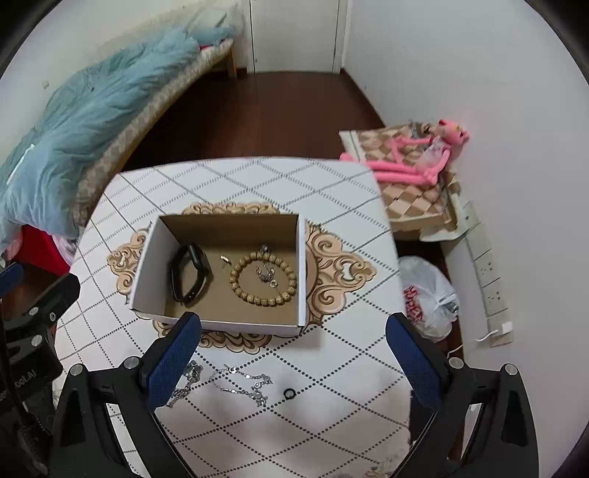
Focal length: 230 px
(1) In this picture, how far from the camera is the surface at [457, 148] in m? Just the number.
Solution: 0.551
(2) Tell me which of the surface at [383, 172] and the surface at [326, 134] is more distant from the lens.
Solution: surface at [326, 134]
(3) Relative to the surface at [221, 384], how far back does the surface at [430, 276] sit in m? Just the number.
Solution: 0.382
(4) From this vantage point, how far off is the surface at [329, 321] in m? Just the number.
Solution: 0.257
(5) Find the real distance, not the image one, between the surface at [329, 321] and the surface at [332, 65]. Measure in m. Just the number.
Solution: 2.450
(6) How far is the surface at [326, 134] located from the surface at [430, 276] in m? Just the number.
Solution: 0.965
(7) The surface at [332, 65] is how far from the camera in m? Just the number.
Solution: 1.702
